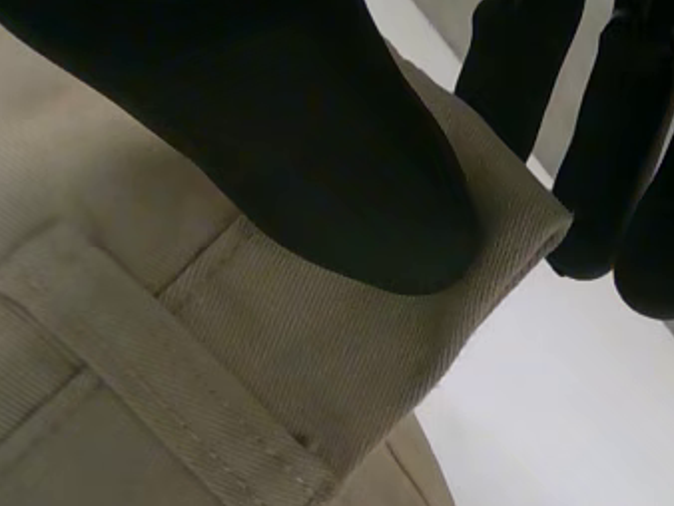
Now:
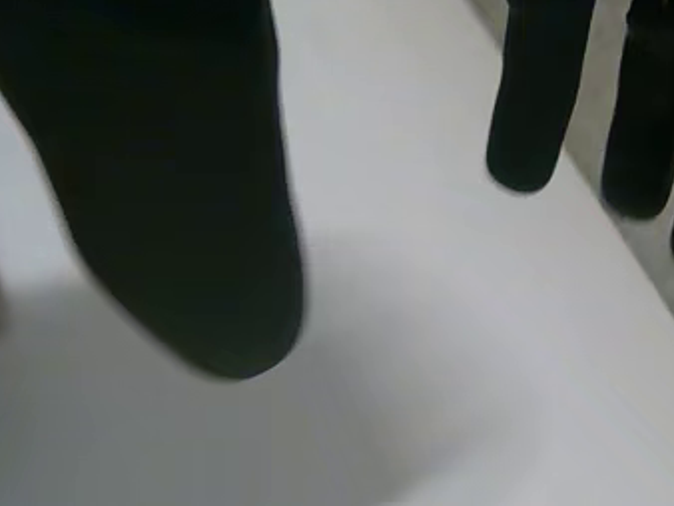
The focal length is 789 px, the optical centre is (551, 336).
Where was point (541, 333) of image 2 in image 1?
[650, 498]
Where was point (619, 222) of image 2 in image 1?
out of view
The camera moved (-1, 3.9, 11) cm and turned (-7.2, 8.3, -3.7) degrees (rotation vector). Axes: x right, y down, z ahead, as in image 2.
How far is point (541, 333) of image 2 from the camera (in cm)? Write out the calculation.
Same point in image 1: (650, 498)
Lens distortion: small
Corrected for the turn = (650, 498) rotated by (7.2, -8.3, 3.7) degrees = (527, 398)
Parallax in y = 398 − 333 = 65 px
Pixels from centre = 398 − 336 = 62 px
Depth = (focal length × move down − pixels from centre × move ahead) ÷ parallax = (789 × 3.9 − 62 × 11) ÷ 65 = (3077.1 − 682) ÷ 65 = 2395.1 ÷ 65 = 36.8 cm
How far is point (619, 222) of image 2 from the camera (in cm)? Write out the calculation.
Same point in image 1: out of view, so can't triangulate
Estimated depth ≈ 57.7 cm
